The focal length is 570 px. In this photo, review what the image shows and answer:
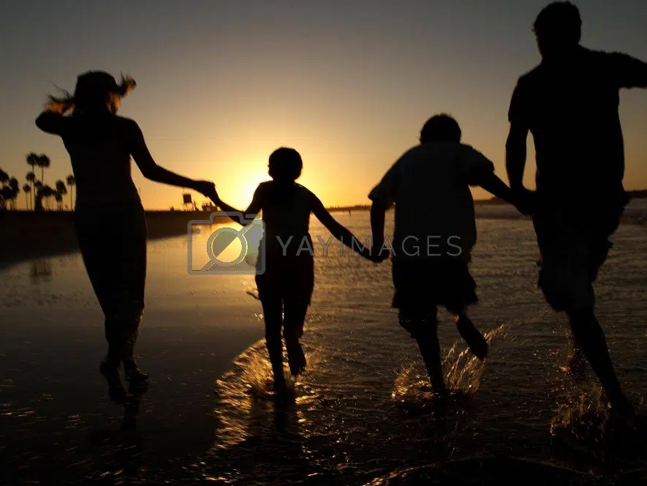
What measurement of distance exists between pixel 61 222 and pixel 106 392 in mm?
46950

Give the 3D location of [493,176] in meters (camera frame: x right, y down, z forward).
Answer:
(1.05, -0.41, 3.49)

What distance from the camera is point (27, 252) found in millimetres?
18175

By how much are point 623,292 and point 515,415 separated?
4836 mm

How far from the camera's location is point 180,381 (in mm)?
4135

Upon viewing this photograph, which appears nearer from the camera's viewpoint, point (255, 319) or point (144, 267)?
point (144, 267)

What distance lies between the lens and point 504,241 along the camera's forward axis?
58.7 feet

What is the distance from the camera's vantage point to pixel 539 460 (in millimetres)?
2685

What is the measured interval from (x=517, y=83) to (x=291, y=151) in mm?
1527

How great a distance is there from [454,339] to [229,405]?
2.46 metres

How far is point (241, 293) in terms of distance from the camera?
341 inches

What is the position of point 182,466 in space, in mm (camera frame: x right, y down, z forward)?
(-678, 1073, 2726)

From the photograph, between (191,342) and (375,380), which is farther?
(191,342)

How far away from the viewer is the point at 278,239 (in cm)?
388

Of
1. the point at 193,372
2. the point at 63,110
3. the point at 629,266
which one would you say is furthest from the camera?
the point at 629,266

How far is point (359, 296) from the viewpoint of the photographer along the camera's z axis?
790 centimetres

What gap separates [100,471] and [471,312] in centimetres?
469

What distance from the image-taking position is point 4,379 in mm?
4130

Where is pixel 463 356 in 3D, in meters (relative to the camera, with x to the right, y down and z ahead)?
(1.13, 0.92, 4.59)

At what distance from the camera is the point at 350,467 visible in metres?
2.69

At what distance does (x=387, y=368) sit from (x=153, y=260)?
11441 mm

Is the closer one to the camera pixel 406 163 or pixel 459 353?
pixel 406 163

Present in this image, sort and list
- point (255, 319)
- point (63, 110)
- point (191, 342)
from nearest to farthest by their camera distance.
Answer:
point (63, 110) → point (191, 342) → point (255, 319)
